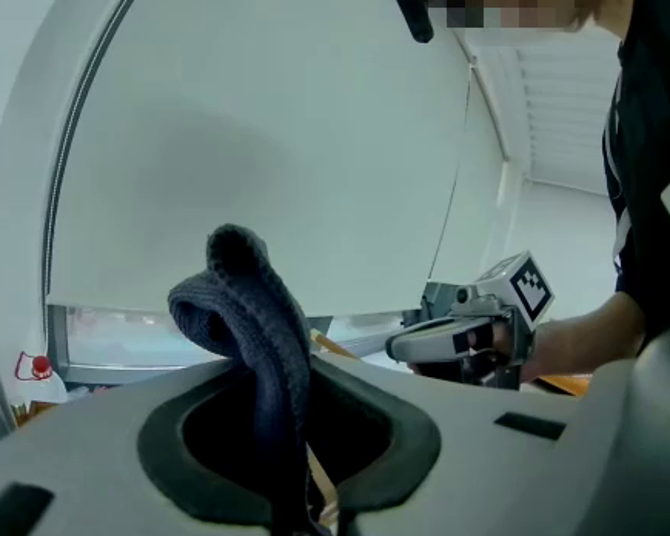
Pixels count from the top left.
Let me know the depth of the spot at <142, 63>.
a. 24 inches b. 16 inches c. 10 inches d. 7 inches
c.
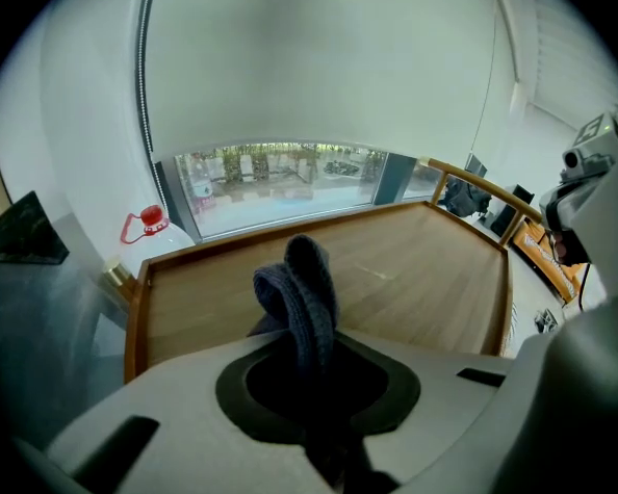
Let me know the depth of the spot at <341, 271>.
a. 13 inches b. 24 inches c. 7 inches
c.
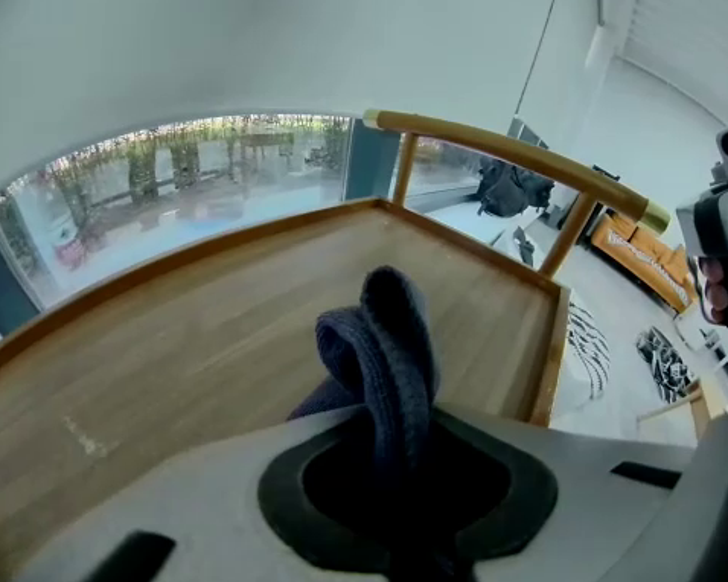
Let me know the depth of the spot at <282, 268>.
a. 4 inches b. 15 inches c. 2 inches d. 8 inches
d.
